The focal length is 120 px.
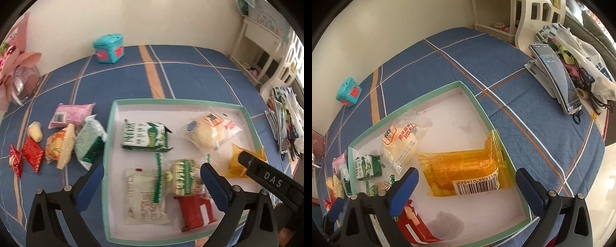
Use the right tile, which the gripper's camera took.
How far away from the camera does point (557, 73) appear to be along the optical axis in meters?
0.155

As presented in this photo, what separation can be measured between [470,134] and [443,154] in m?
0.060

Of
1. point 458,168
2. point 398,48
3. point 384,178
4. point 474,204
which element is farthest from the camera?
point 398,48

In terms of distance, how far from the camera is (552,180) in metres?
0.133

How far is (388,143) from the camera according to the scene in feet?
0.430

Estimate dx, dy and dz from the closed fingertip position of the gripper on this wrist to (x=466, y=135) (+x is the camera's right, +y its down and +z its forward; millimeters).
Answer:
(0, -34, 44)

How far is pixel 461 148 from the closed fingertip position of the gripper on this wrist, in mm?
42

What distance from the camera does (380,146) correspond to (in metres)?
0.183

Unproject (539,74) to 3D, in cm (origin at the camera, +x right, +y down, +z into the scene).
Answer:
(16.9, -13.7, 20.4)

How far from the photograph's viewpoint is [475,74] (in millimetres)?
219

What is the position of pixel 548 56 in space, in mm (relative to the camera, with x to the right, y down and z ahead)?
(174, -163, 159)

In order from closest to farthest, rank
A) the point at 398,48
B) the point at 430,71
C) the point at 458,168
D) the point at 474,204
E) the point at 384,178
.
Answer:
1. the point at 458,168
2. the point at 474,204
3. the point at 384,178
4. the point at 430,71
5. the point at 398,48

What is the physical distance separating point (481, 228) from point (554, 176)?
0.133 metres

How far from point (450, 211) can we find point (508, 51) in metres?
0.383

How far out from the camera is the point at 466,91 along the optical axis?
6.88 inches

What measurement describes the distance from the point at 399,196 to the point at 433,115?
0.147 m

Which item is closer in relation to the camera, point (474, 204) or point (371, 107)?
point (474, 204)

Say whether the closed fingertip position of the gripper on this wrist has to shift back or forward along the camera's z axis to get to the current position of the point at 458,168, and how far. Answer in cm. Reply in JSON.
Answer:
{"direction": "back", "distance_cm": 1.9}

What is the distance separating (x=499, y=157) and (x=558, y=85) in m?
0.186

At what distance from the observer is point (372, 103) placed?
0.233m

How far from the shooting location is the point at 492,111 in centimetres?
18.4

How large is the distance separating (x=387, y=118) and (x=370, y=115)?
0.367 ft

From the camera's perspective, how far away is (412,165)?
0.506 ft

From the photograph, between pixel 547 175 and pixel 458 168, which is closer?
pixel 458 168

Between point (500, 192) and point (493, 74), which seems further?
point (493, 74)

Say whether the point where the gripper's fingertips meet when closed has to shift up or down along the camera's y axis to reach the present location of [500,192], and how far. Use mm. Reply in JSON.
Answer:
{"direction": "down", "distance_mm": 43}

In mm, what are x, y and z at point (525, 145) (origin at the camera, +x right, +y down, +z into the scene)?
(89, 18, 159)
